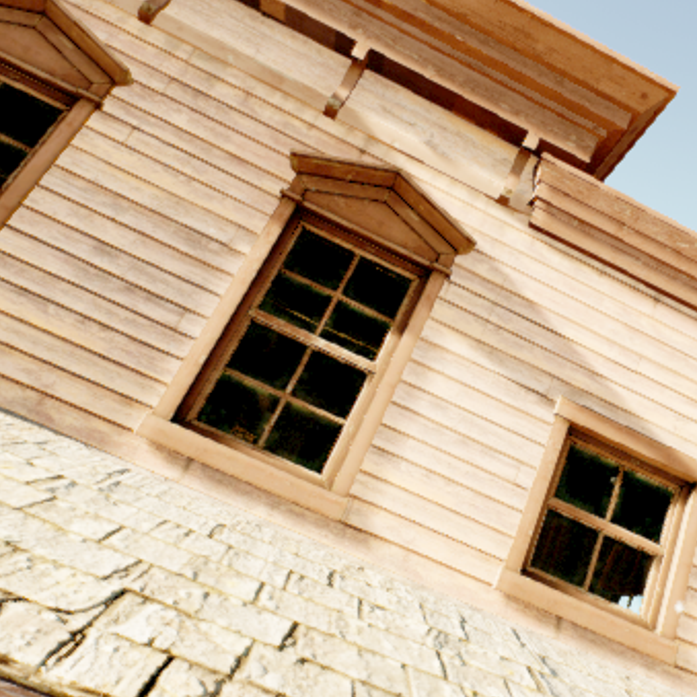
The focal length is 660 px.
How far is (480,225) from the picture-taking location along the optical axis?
4759 millimetres

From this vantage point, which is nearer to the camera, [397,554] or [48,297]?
[397,554]

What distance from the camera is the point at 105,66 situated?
188 inches

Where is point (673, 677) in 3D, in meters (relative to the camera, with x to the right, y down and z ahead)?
(2.08, 2.11, 3.87)

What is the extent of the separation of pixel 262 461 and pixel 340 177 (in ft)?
6.63

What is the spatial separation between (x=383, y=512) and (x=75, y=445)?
1.76 meters

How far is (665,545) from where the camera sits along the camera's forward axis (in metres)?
4.20

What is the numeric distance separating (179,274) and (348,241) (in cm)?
111

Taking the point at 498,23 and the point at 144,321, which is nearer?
the point at 144,321

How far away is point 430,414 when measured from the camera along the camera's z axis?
14.0 ft

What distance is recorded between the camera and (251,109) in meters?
4.86

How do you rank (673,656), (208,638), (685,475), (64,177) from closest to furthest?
(208,638) < (673,656) < (685,475) < (64,177)

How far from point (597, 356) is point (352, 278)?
72.8 inches

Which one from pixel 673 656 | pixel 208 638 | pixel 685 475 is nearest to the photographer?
pixel 208 638

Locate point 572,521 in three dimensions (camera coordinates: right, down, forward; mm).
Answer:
(1596, 1222, 4426)

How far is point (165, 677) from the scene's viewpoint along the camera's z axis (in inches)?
71.1

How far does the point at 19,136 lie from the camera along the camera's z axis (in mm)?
4851

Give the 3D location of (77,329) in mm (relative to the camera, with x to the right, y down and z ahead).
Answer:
(-1551, -107, 4262)

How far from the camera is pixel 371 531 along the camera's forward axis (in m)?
4.02

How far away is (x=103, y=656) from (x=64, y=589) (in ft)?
1.25

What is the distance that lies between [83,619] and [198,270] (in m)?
2.79

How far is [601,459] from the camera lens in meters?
4.48
